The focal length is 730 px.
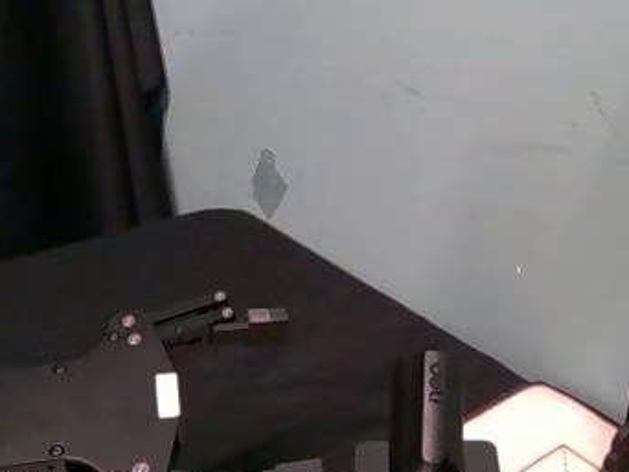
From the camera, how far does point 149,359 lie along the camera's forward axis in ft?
0.935

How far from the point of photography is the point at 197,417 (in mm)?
479

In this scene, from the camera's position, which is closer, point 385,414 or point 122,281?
point 385,414

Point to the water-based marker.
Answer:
[427,428]

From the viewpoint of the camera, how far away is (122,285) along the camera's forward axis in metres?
0.657

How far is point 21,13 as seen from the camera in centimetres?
85.0

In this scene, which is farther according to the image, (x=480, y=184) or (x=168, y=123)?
(x=168, y=123)

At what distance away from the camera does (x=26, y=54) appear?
86.6 centimetres

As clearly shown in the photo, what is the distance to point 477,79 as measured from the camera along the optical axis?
0.466 meters

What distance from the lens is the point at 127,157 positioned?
0.911 metres

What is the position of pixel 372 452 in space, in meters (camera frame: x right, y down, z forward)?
(0.013, 0.048, 0.159)

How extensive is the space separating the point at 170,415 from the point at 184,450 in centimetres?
19.4

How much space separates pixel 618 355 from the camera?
1.401ft

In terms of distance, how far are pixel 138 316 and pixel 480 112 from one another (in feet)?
0.902

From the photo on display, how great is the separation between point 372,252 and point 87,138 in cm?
43.6

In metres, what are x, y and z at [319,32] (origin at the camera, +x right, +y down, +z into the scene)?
(0.005, -0.168, 0.598)

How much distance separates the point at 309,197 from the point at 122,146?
32.5 cm

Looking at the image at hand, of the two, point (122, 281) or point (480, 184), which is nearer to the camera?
point (480, 184)
